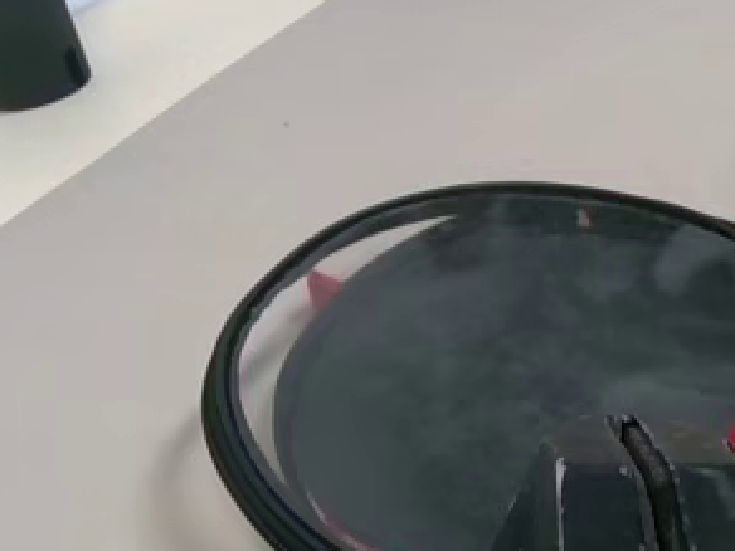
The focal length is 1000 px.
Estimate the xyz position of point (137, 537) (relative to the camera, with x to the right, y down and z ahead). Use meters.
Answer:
(-0.066, 0.077, 0.296)

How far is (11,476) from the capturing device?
1.104 feet

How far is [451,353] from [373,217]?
66mm

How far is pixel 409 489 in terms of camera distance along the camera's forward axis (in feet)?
0.841

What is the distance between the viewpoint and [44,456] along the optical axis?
0.340m

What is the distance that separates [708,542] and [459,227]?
277mm

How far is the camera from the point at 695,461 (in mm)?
74

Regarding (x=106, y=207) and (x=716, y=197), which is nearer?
(x=716, y=197)

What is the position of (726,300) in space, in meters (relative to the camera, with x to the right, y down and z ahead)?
(0.111, 0.007, 0.294)

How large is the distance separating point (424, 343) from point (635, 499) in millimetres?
232

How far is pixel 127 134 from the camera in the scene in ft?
1.888

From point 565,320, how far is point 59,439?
0.174m

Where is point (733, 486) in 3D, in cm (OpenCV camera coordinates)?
(2.8, 1.6, 7.1)

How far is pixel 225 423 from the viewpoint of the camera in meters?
0.270

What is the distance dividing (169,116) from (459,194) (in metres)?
0.275

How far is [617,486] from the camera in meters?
0.072

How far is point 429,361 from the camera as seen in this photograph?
0.296 m

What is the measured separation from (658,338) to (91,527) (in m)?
0.178

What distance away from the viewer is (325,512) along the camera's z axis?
10.17 inches
